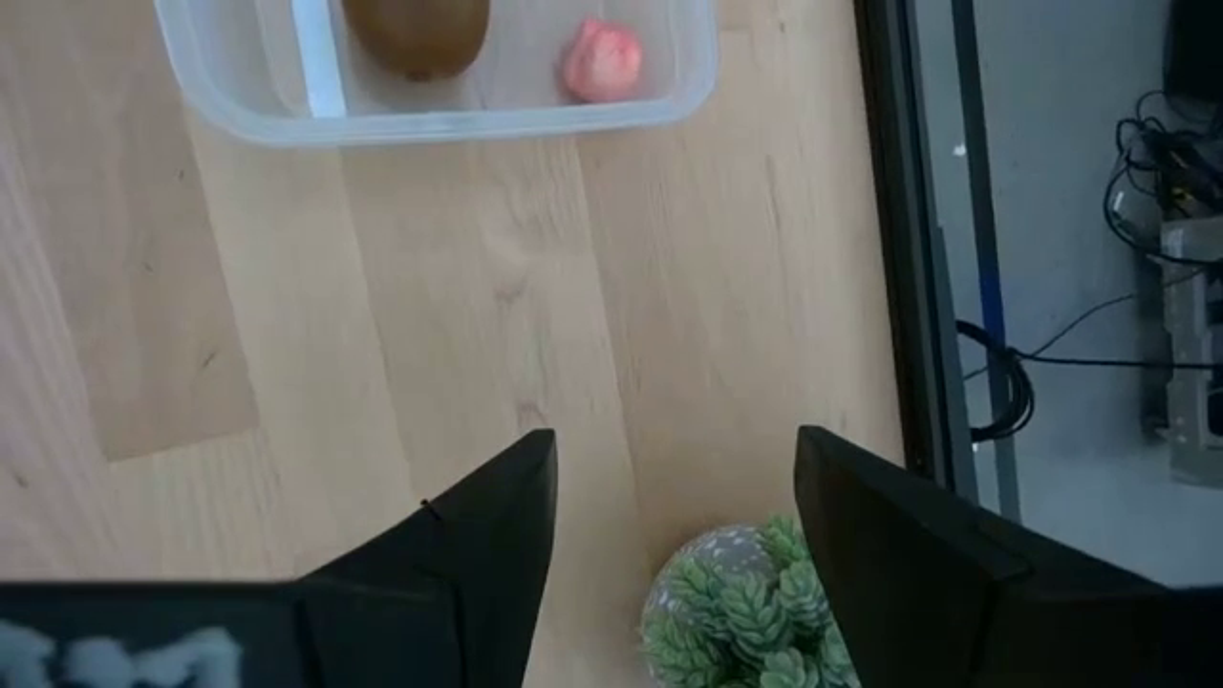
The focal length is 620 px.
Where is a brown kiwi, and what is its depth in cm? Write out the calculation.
Pixel: (423, 35)
Edge pixels: (358, 40), (484, 40)
Size in pixels = 484 - 358 = 126 px
True size ≈ 4.1 cm
Distance from the camera = focal length · true size / size in pixels = 620 · 4.1 / 126 = 20.2 cm
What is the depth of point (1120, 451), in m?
1.705
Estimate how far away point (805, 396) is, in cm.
30.9
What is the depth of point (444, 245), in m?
0.244
